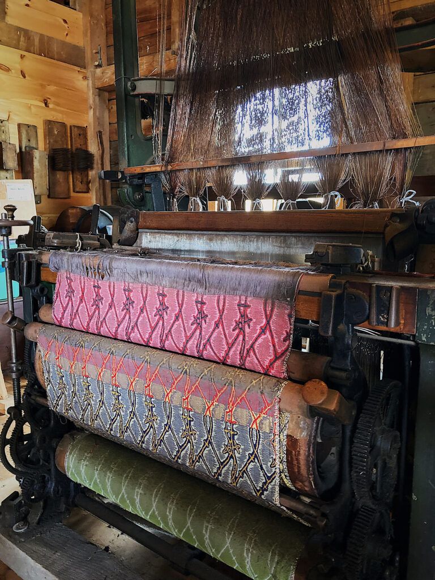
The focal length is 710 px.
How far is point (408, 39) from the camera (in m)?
2.33
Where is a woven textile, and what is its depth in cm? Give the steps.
Position in the image: (181, 306)
Edges: (57, 285), (292, 325)
Apparent size = √((292 - 57)² + (325 - 285)²) = 238 px
Real size ≈ 66.0 cm
Distance = focal length × real size / apparent size = 710 × 66.0 / 238 = 196.9 cm
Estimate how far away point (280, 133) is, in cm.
242.2
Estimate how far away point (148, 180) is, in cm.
274.8
